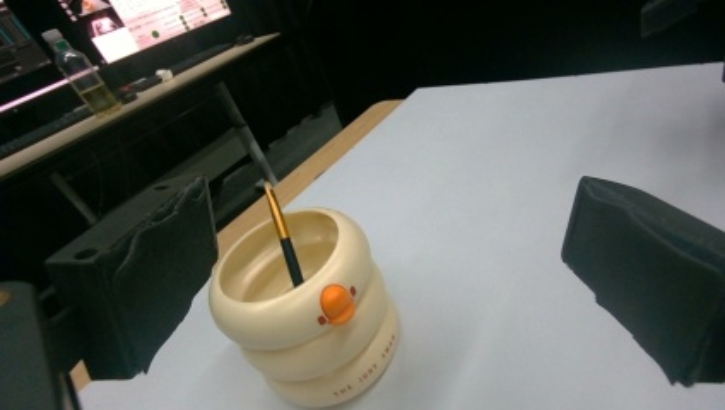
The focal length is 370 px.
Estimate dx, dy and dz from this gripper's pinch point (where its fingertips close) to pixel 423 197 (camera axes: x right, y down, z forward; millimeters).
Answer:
(55, -10, 286)

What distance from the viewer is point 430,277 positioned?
0.304 metres

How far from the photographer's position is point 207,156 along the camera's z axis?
178.4 centimetres

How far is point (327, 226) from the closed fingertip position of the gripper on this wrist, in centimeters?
14.9

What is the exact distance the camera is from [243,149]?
191.7 cm

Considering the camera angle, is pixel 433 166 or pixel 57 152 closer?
pixel 433 166

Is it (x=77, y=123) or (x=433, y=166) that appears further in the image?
(x=77, y=123)

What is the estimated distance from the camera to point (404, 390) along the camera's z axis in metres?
0.234

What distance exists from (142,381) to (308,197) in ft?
0.848

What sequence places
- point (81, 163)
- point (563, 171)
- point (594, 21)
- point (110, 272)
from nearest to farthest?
point (110, 272) → point (563, 171) → point (594, 21) → point (81, 163)

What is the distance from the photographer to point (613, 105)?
0.423 m

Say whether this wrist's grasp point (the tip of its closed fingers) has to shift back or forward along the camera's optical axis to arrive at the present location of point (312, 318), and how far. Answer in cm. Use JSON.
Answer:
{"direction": "forward", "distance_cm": 7.8}

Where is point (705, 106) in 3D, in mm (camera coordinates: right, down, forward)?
(343, -99, 369)

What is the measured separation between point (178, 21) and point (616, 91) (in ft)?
5.572

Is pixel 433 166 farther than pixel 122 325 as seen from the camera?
Yes

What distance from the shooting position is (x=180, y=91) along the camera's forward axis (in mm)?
1087

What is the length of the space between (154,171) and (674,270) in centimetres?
190.5

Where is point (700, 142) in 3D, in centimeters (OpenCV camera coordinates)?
(30.3, -5.6, 33.1)

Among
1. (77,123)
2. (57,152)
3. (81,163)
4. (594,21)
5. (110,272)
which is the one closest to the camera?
(110,272)

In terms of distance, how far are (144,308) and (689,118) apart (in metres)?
0.478

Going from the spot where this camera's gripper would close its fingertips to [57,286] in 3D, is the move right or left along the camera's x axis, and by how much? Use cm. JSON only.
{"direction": "left", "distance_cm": 5.9}

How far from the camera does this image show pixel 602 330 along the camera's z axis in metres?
0.225

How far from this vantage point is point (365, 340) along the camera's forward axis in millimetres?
221

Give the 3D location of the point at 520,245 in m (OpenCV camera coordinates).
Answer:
(0.128, 0.032, 0.301)

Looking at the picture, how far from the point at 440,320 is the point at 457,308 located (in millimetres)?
16

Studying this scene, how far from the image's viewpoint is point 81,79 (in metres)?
1.059

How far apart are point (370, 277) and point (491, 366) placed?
0.306 ft
